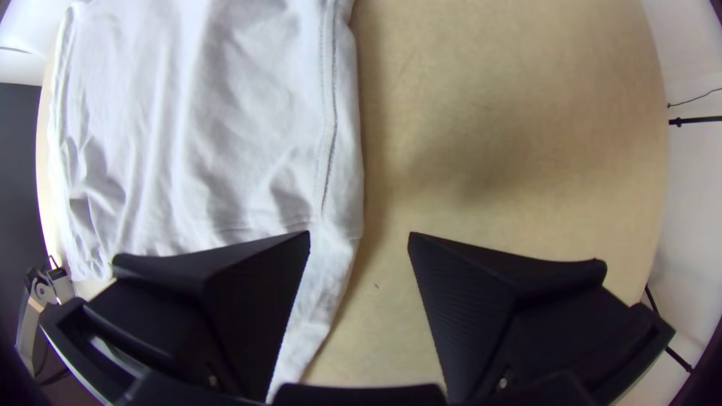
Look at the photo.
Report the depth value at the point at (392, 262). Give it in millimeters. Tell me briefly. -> Close to 143 mm.
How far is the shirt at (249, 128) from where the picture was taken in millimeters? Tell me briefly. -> Looks like 140 mm.
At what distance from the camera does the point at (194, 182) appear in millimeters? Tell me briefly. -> Roughly 155 mm.
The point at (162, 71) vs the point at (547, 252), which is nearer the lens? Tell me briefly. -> The point at (547, 252), I think.
